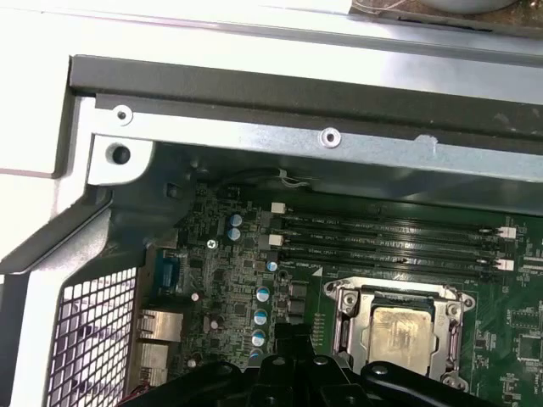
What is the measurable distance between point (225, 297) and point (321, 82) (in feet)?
0.576

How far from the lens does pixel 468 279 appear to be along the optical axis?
0.732ft

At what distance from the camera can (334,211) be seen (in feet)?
0.744

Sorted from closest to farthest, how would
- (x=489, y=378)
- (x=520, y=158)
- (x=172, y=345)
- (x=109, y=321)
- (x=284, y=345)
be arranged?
(x=520, y=158)
(x=284, y=345)
(x=109, y=321)
(x=172, y=345)
(x=489, y=378)

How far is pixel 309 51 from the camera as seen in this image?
25.8 cm

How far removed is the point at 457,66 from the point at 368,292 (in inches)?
7.41

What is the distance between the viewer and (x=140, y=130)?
0.080 meters

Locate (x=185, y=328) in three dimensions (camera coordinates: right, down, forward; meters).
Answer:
(-0.051, 0.074, 0.205)

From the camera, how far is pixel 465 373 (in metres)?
0.223

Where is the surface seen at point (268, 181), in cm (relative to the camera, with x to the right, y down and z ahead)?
(-0.1, -1.6, 21.2)

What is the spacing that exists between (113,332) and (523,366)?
0.850 feet

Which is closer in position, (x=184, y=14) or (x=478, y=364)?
(x=478, y=364)

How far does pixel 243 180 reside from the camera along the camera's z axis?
8.12 inches

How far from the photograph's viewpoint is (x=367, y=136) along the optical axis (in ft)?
0.262

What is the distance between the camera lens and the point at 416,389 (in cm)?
9.8

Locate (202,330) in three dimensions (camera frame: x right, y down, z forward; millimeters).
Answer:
(-45, 82, 223)

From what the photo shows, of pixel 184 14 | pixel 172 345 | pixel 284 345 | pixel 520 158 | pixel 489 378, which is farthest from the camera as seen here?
pixel 184 14

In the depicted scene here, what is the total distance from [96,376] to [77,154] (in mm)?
119

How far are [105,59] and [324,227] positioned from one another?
172mm

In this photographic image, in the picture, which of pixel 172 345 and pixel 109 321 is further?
pixel 172 345

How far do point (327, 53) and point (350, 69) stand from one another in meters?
0.021

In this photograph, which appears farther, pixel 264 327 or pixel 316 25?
pixel 316 25

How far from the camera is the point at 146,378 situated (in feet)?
0.676
